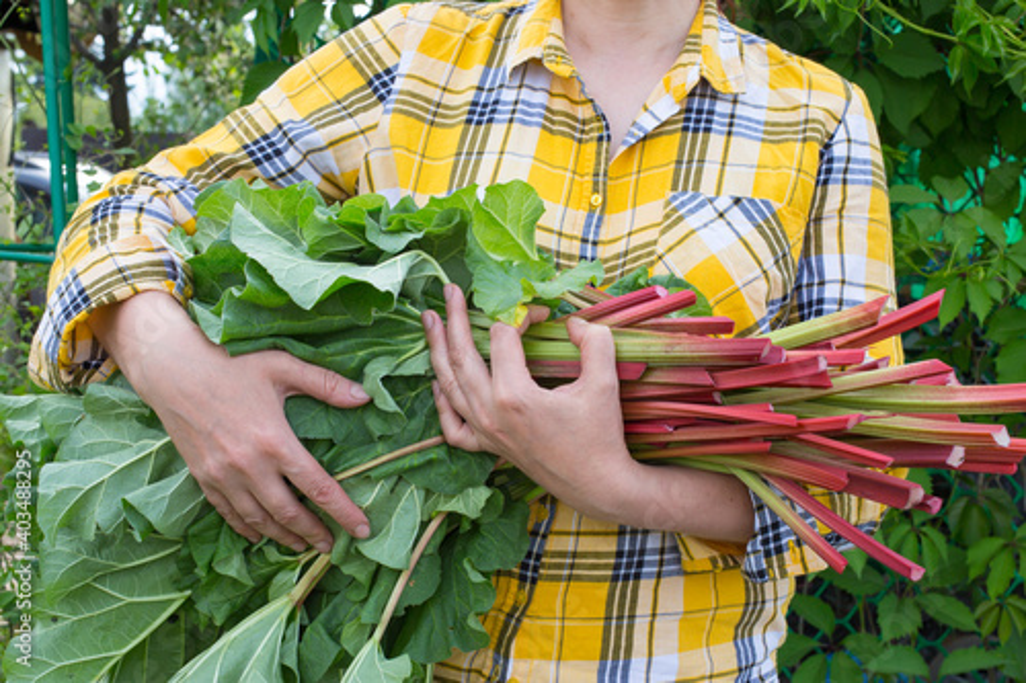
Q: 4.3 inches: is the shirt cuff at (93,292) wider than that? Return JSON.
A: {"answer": false}
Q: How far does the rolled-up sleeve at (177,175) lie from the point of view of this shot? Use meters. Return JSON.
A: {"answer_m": 0.977}
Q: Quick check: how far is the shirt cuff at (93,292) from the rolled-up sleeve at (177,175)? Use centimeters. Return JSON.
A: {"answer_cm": 13.0}
